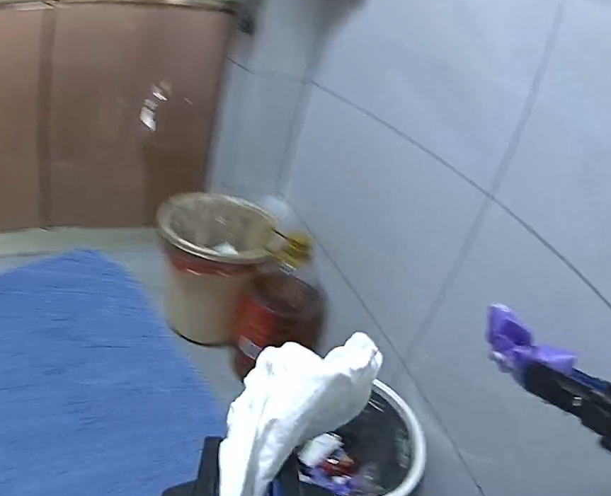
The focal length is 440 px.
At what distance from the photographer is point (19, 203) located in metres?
0.992

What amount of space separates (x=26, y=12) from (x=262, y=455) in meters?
1.092

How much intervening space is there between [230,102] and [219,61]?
120mm

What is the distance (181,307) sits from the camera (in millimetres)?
927

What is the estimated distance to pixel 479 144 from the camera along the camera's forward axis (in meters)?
0.535

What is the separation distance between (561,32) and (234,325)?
32.35 inches

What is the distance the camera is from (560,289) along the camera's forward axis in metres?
0.422

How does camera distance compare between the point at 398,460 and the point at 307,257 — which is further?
the point at 307,257

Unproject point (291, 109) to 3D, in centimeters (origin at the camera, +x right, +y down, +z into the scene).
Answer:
(-2.6, -32.8, 98.8)

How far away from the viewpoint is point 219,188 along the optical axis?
43.98 inches

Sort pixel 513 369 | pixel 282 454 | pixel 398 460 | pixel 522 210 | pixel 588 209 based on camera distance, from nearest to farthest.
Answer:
pixel 282 454, pixel 513 369, pixel 588 209, pixel 522 210, pixel 398 460

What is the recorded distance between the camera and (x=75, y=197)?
106.0 cm

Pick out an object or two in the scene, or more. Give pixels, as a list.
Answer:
- crumpled white tissue [291,419]

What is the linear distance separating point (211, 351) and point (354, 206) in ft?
1.539

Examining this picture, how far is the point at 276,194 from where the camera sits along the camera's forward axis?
1098 mm

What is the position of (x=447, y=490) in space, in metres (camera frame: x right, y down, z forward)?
(0.220, 0.338, 0.538)

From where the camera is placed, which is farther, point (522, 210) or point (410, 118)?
point (410, 118)

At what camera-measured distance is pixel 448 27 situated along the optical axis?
0.565 m
